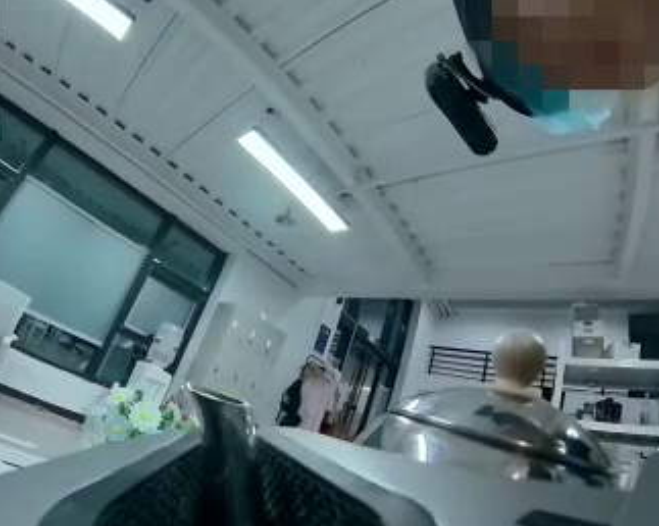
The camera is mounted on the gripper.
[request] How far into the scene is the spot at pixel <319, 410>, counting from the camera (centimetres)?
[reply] ~435.8 centimetres
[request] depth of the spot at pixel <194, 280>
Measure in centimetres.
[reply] ~357.8 centimetres
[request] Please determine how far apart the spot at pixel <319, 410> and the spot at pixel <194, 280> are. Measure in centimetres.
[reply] ~264.7 centimetres
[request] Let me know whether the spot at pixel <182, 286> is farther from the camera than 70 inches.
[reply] yes
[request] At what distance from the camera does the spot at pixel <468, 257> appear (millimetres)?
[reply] ~3167 millimetres
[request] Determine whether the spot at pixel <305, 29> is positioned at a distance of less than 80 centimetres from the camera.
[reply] no
